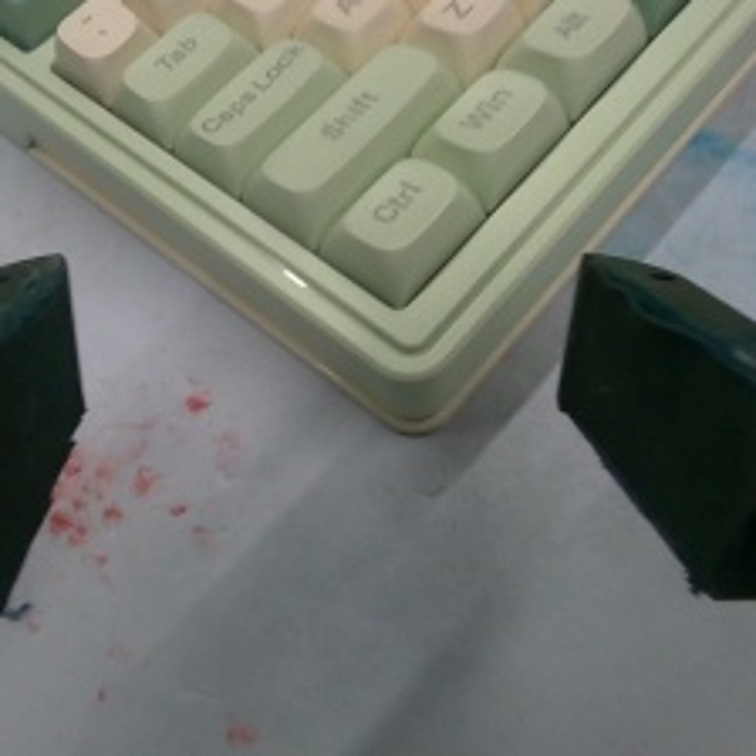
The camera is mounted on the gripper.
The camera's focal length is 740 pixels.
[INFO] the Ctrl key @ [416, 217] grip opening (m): 0.022
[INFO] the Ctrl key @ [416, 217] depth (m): 0.115
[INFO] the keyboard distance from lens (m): 0.125
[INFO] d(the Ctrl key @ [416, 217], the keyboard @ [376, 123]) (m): 0.021
